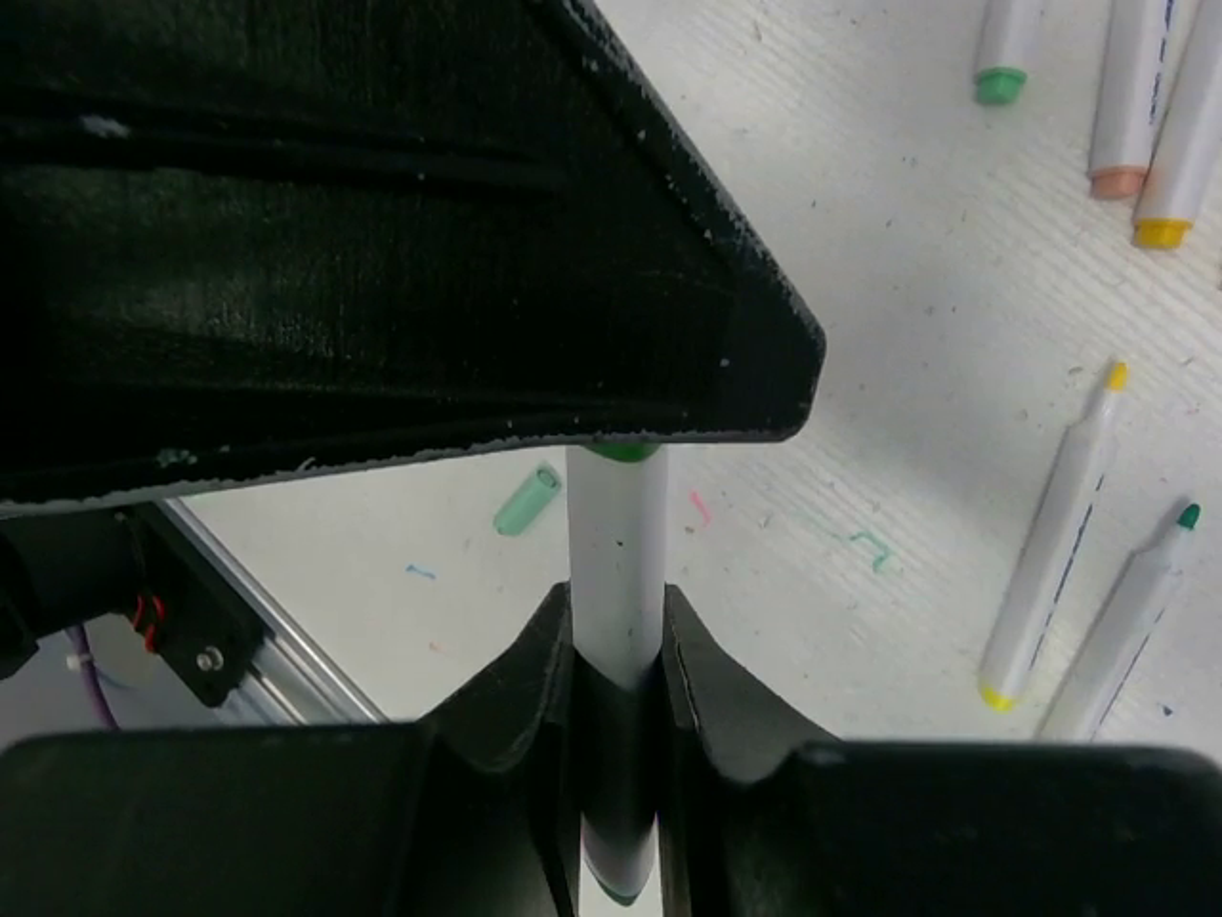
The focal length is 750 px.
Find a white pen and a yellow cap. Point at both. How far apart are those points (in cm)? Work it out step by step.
White pen: at (1089, 447), depth ≈ 21.3 cm
Yellow cap: at (1156, 234), depth ≈ 19.5 cm
Gap across the image ≈ 5.6 cm
Depth gap = 21.3 - 19.5 = 1.8 cm
Distance = sqrt(gap across the image^2 + depth gap^2) = sqrt(5.6^2 + 1.8^2) = 5.9 cm
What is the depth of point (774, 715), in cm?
8.2
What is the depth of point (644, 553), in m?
0.097
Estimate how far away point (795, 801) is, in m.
0.038
